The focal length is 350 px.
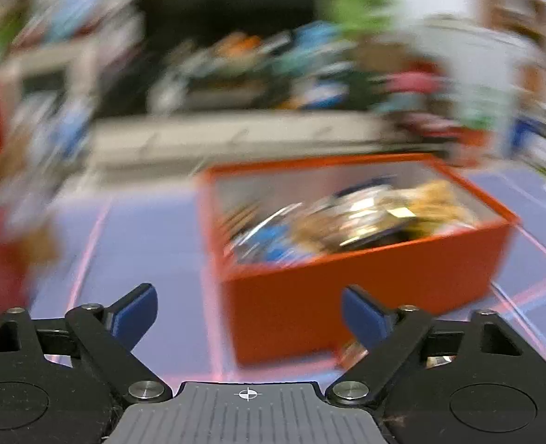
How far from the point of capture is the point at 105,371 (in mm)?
65

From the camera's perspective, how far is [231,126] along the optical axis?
1507 mm

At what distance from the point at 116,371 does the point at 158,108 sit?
1569 millimetres

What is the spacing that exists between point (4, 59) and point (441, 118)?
7.071ft

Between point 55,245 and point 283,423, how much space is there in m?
0.364

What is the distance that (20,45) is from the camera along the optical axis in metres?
1.179

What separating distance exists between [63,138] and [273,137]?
3.268 feet

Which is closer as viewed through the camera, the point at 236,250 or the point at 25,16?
the point at 236,250

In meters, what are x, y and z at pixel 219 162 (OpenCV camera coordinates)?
(-0.245, -0.276, 1.576)

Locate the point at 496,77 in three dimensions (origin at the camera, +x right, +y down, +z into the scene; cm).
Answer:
(142.3, -87.9, 170.8)

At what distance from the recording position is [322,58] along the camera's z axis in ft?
5.051

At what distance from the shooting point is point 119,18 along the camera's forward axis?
158.2cm

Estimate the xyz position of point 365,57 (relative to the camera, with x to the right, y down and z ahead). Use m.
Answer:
(0.492, -0.844, 1.614)

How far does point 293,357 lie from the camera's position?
274 mm

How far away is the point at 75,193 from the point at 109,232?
3.684 feet

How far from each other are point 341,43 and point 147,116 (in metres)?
1.165

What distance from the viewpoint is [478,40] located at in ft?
5.102

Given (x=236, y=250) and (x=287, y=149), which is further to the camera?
(x=287, y=149)

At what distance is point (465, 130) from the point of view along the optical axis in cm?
166.8

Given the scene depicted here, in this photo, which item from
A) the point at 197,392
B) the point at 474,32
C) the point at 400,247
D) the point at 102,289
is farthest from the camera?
the point at 474,32

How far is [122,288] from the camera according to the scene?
33.5cm

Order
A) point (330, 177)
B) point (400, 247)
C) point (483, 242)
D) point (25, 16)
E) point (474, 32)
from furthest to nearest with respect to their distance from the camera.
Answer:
point (474, 32)
point (25, 16)
point (330, 177)
point (483, 242)
point (400, 247)

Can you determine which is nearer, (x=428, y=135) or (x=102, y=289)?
(x=102, y=289)
